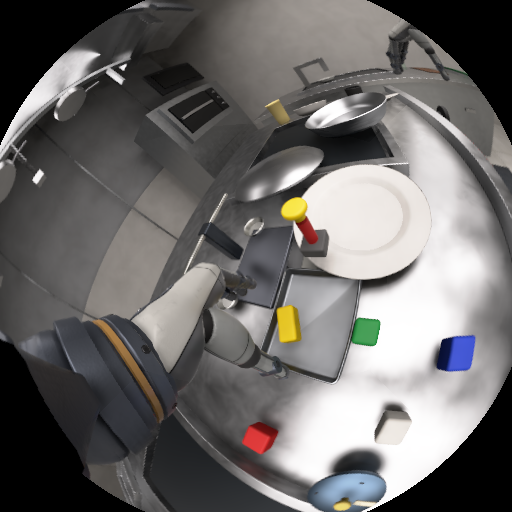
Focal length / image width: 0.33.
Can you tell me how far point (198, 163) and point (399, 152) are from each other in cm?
205.3

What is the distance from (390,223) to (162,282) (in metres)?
0.77

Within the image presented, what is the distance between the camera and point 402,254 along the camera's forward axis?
0.17 metres

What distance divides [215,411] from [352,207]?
479 mm

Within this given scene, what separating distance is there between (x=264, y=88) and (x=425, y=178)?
351.6 centimetres

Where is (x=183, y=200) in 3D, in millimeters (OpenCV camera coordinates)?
(-1196, -916, 2496)

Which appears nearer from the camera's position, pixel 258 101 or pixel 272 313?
pixel 272 313

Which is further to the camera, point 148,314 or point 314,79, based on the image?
point 314,79

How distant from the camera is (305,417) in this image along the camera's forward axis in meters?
0.16

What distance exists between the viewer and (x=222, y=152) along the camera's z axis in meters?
2.03

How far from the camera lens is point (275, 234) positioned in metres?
0.36

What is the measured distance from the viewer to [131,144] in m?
1.69

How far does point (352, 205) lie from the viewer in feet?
0.87

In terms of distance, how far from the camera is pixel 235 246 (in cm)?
33.1

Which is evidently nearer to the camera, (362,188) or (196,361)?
(196,361)

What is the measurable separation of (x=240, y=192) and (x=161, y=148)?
2034mm

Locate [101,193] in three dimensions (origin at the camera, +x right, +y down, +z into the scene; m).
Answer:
(-2.117, -0.856, 1.494)

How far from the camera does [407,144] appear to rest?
0.822ft

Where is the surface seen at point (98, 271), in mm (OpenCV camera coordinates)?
(-2058, 203, 1506)

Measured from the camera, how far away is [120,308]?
5.650 feet

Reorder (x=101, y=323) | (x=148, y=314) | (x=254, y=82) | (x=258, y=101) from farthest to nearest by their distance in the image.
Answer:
(x=258, y=101)
(x=254, y=82)
(x=148, y=314)
(x=101, y=323)

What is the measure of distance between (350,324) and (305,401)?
133mm

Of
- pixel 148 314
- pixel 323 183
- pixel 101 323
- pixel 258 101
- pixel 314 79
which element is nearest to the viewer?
pixel 101 323
